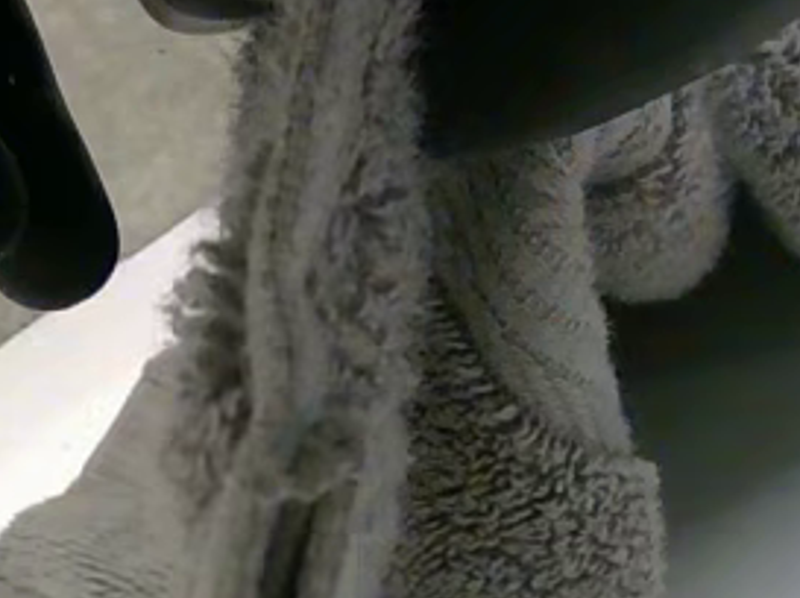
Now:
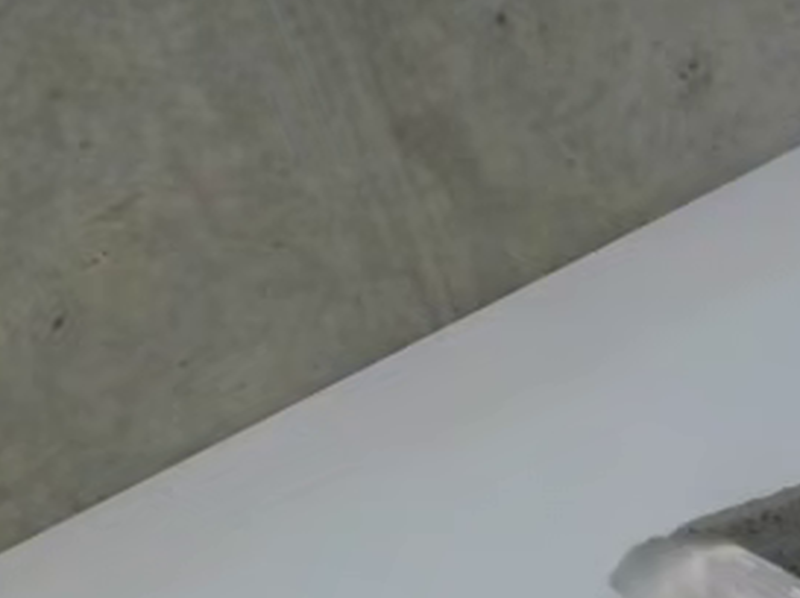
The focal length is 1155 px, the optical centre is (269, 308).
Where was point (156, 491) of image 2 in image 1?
[79, 307]
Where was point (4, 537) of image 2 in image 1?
out of view
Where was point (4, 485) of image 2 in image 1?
out of view
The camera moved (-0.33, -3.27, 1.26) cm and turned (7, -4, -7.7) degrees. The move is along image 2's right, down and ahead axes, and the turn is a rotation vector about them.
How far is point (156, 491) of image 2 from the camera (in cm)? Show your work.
Match in image 1: (79, 307)
Lens distortion: small
Without the rotation = (79, 307) rotated by (-7, 4, 7.7) degrees = (152, 428)
Parallax in y = 428 - 491 = -63 px
Pixels from centre = 428 - 308 = 120 px
Depth = (focal length · move down - pixels from centre · move ahead) / parallax = (1155 · (-3.27) - 120 · 1.26) / (-63) = (-3776.85 - 151.2) / (-63) = -3928.05 / (-63) = 62.4 cm
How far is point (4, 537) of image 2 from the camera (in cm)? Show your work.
Match in image 1: out of view, so can't triangulate
Depth by eye ≈ 62.9 cm
